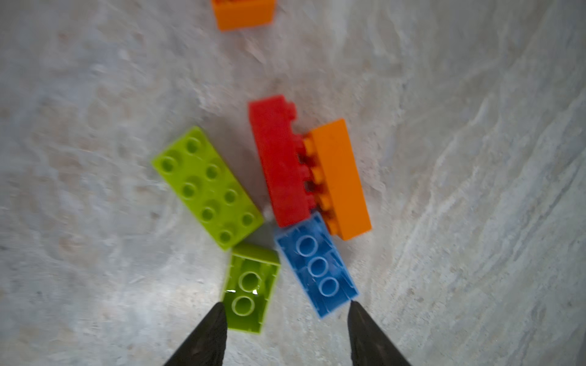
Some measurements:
Q: With y measured upward from the image's bottom edge, is the y of the blue brick at [304, 242] greater than the y of the lime brick at [190, 164]?
(A) no
(B) yes
A: (A) no
Q: Reading the photo row by row from the bottom, which of the blue brick at [304, 242] or the orange brick at [328, 148] would you reach first?
(A) the blue brick
(B) the orange brick
A: (A) the blue brick
Q: Is the lime brick at [190, 164] the wrong answer to 'which is more to the left in this image, the lime brick at [190, 164] or the blue brick at [304, 242]?'
(A) no
(B) yes
A: (A) no
Q: If a crop box centered on the lime brick at [190, 164] were slid until it was centered on the orange brick at [328, 148], would it slide left or right?
(A) right
(B) left
A: (A) right
